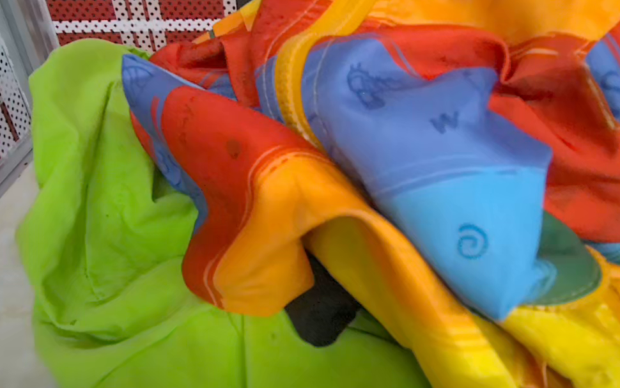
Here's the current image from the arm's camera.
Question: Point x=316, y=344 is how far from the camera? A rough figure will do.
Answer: 18 cm

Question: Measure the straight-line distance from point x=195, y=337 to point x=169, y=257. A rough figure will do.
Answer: 8 cm

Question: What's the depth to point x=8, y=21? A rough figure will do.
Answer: 40 cm

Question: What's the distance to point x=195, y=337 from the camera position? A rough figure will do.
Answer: 18 cm

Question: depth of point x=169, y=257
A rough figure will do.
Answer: 24 cm

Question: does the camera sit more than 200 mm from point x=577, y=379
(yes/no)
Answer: No

